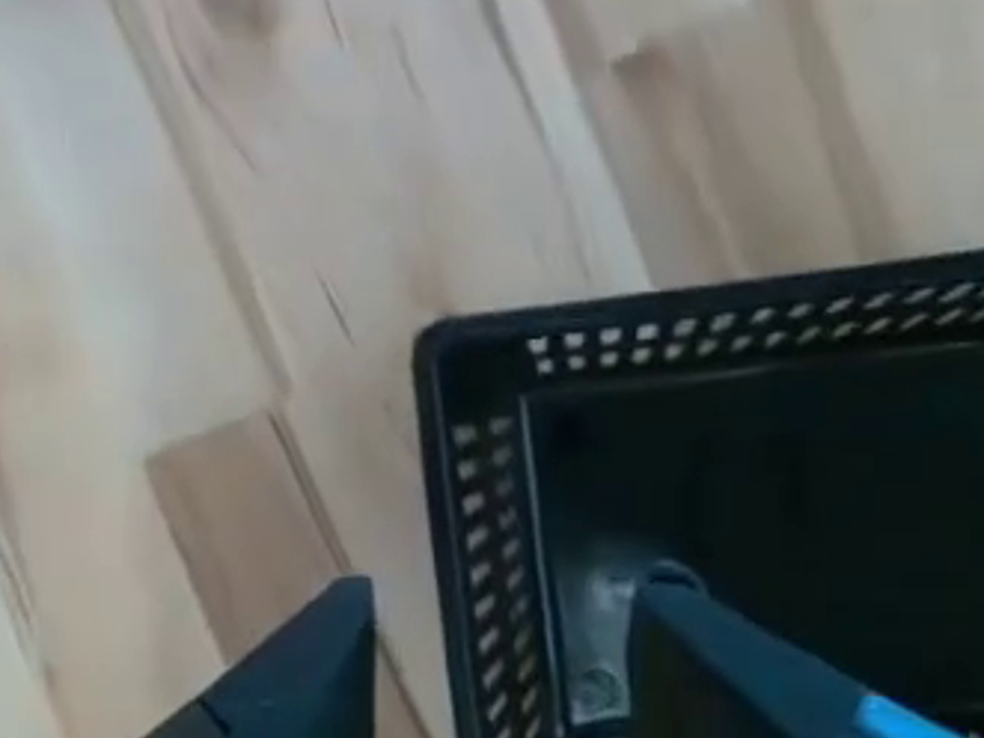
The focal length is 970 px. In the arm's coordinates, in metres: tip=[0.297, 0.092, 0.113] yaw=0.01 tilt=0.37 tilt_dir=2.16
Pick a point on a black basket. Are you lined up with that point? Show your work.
Black basket: at (976, 459)
Going straight down, the gripper lands at: (571, 502)
Error right in the image ≈ 0.088 m
Error up in the image ≈ 0.011 m
Image right, in the arm's axes = (cos(yaw), sin(yaw)) = (cos(0.01), sin(0.01)) = (1.000, 0.010)
Image up, in the arm's axes = (-sin(yaw), cos(yaw)) = (-0.010, 1.000)
Move = error right · image right + error up · image up = 0.088 · (1.000, 0.010) + 0.011 · (-0.010, 1.000) = (0.088, 0.012) m
Goal = tip + move = (0.297, 0.092) + (0.088, 0.012) = (0.385, 0.104) m
Distance to move = √(0.088² + 0.012²) = 0.089 m
Lined up (within 0.02 m)? 0.089 ≥ 0.02, so no
